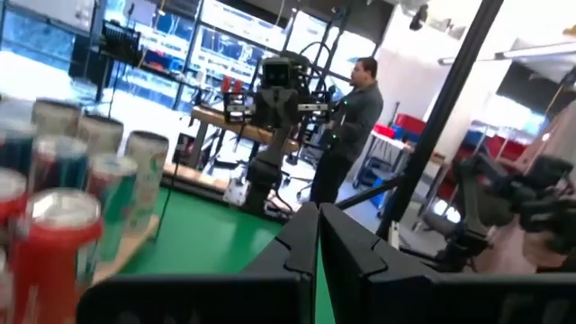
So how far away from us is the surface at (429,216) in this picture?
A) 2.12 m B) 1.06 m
A)

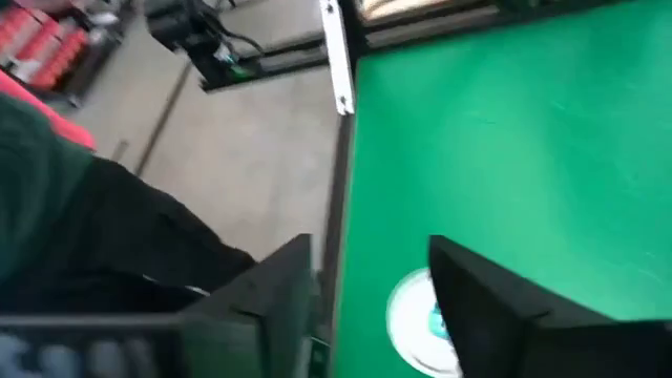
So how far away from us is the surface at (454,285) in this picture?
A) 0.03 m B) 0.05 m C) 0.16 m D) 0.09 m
D)

